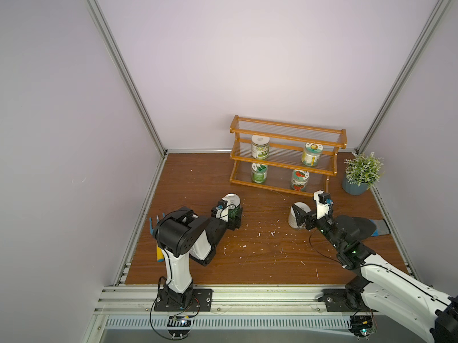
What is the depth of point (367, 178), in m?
0.900
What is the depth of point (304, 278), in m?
0.801
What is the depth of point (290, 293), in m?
0.769
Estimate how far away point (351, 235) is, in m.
0.579
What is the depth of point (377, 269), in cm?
54.2
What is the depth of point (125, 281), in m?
0.803
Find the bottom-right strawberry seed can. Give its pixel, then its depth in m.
(299, 182), 0.987 m
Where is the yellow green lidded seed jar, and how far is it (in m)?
(312, 153), 0.904 m
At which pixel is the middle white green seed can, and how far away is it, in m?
(260, 143), 0.919 m
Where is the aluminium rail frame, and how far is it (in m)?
(234, 307), 0.740 m
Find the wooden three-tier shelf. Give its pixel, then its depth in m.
(288, 158), 0.990 m
